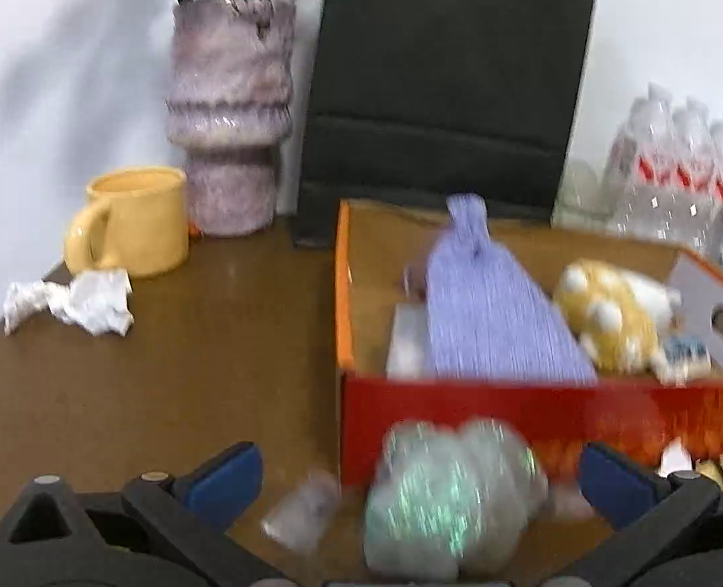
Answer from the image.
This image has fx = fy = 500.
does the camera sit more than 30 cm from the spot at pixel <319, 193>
Yes
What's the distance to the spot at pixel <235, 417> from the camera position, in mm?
269
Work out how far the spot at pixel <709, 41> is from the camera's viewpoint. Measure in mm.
474
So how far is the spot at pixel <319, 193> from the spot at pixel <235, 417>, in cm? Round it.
26
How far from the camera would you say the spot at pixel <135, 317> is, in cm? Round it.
35
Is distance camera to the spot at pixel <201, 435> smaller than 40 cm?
Yes
